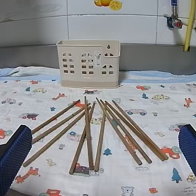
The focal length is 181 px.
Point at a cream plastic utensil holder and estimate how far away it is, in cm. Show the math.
Pixel: (89, 64)
Edges: (59, 63), (118, 64)
Span in the image = sqrt((118 - 59)^2 + (64 - 63)^2) = 59 px
Actual span: about 18.8 cm
Depth = focal length * actual span / span in the image = 181 * 18.8 / 59 = 57.7 cm
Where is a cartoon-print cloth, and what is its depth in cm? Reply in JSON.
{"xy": [192, 111], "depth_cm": 44.5}
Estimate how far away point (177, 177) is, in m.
0.263
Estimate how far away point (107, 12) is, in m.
0.629
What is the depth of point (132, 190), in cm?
24.9
